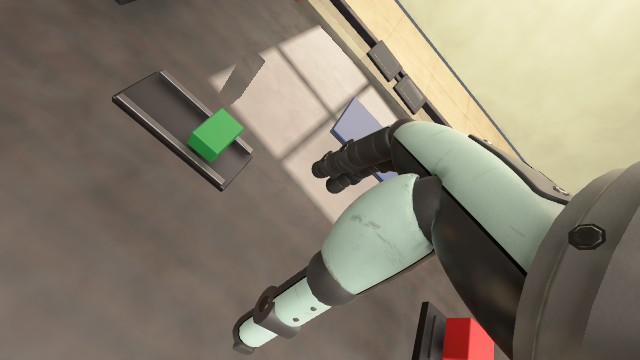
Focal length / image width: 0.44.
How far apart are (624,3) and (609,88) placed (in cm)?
80.7

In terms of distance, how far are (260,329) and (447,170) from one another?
0.275 feet

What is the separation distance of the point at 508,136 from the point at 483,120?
563mm

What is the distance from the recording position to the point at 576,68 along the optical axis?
3.036 m

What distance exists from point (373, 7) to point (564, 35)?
1.900 meters

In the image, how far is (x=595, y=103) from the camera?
3.170 m

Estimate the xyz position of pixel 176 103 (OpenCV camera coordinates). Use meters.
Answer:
(-0.158, -0.084, 0.327)

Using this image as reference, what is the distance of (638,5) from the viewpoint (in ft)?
8.444

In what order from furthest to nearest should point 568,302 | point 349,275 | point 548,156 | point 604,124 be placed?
point 548,156 → point 604,124 → point 349,275 → point 568,302

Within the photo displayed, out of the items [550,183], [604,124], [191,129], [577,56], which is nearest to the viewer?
[550,183]

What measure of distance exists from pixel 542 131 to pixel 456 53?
142.4 centimetres

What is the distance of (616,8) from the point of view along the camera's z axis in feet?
8.657

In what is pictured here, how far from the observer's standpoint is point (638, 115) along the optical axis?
309.0 centimetres

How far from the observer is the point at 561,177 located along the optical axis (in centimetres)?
385.0

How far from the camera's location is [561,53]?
9.856ft

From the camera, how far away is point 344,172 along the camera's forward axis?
16.4 centimetres

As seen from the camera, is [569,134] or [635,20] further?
[569,134]

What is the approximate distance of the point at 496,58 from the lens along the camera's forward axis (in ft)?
10.692

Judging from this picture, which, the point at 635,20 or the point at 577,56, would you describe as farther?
the point at 577,56

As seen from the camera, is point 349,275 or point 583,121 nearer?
point 349,275

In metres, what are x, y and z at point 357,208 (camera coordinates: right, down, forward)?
(0.011, 0.008, 0.084)

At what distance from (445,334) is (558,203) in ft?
1.408

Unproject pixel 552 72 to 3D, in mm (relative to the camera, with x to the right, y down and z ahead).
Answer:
(2460, -1137, 3140)
